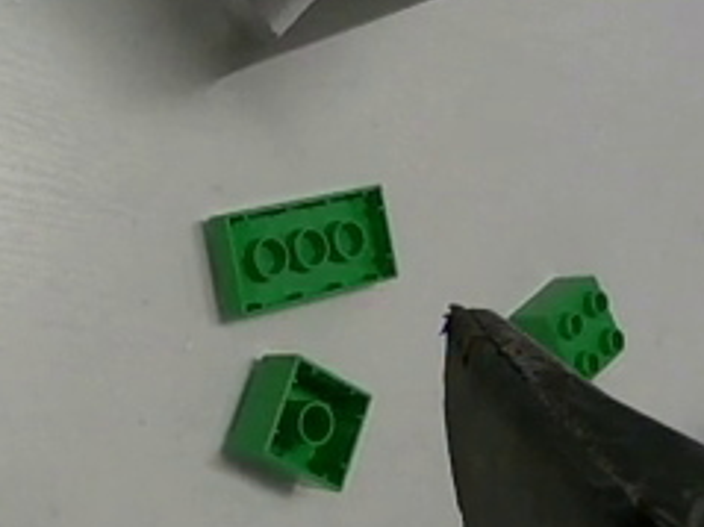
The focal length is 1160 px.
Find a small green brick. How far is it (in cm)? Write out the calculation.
Pixel: (298, 419)
Edge pixels: (243, 401), (357, 439)
Apparent size = √((357 - 243)² + (439 - 401)²) = 120 px
Real size ≈ 3.8 cm
Distance from the camera = focal length · real size / apparent size = 1160 · 3.8 / 120 = 36.7 cm
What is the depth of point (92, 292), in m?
0.335
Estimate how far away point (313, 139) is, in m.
0.386
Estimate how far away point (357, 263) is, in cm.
38.1
